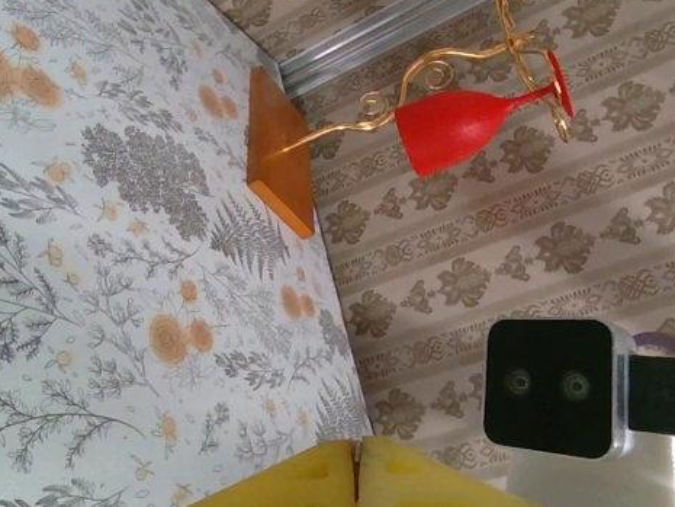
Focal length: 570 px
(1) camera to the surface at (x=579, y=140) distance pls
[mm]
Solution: Maybe 716 mm.
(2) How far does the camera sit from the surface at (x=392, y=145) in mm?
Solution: Somewhere near 828 mm.
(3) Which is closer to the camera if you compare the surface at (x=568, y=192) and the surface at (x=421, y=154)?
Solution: The surface at (x=421, y=154), it seems.
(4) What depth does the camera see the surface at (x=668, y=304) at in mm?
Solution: Estimated at 641 mm.
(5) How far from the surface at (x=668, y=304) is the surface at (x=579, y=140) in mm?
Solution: Around 228 mm, point to point.
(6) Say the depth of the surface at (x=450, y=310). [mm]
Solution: The depth is 747 mm.
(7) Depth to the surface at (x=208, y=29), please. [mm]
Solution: Close to 691 mm.
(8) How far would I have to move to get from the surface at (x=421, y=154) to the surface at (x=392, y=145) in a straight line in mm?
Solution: Roughly 238 mm in a straight line.
